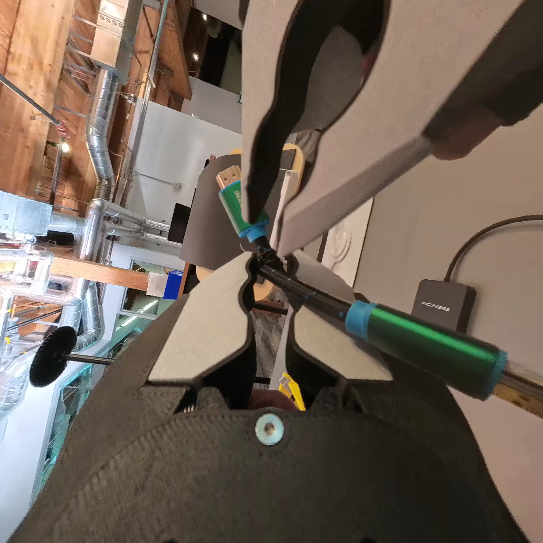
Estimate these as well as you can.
- Depth reading at the green connector at (x=426, y=342)?
- 5.2 centimeters
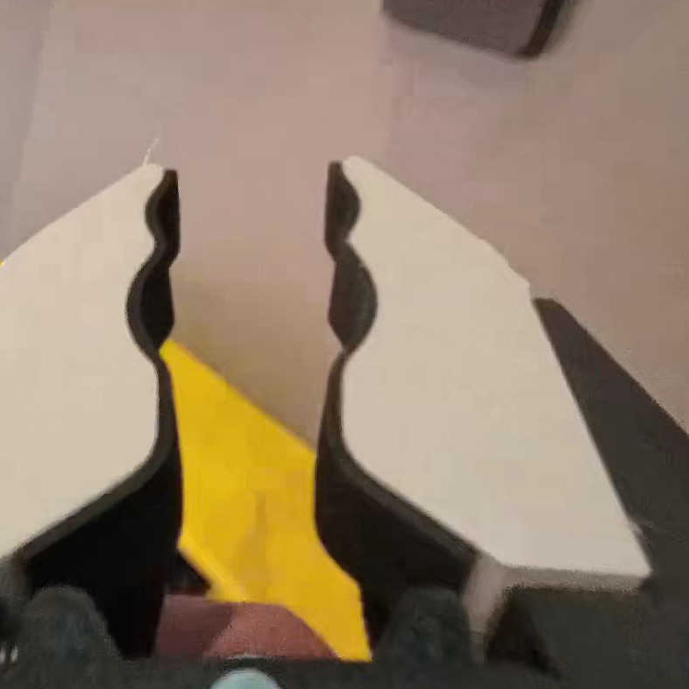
- Depth reading at the spot at pixel (x=204, y=191)?
- 32.9 centimeters
